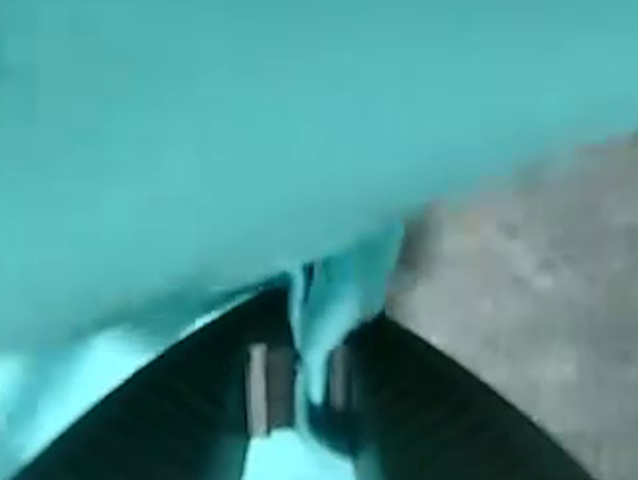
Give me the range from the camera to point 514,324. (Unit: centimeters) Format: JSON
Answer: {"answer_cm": 15.0}
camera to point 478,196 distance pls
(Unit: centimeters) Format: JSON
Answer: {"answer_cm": 13.2}
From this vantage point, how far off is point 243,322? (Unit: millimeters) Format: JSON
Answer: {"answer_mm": 127}
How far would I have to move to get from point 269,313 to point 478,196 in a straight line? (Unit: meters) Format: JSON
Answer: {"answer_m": 0.035}
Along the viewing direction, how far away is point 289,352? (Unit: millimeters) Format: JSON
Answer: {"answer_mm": 122}
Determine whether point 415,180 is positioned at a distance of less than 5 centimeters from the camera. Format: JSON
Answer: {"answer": false}
